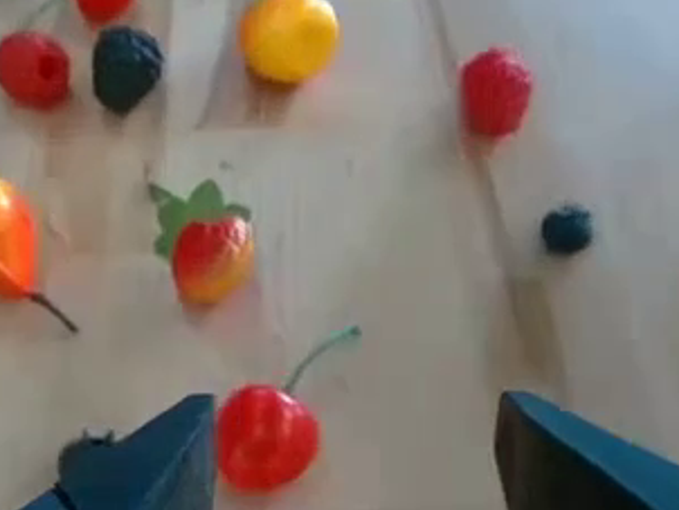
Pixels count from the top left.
Query: Estimate the true distance between the dark berry @ (124, 50) and the red cherry @ (30, 57). In cm, please. No need to be exact.
Result: 3 cm
Query: In the real world, how wide is the red cherry @ (30, 57)? In cm, please. No need to be exact.
Result: 3 cm
Query: Measure the width of the dark berry @ (124, 50) from the image. In cm, please. No need to be exact.
Result: 2 cm
Query: The red cherry @ (30, 57) — depth? In cm, please. No need to be exact.
Result: 24 cm
Query: Depth to the dark berry @ (124, 50), please. In cm, please. No need to be exact.
Result: 24 cm
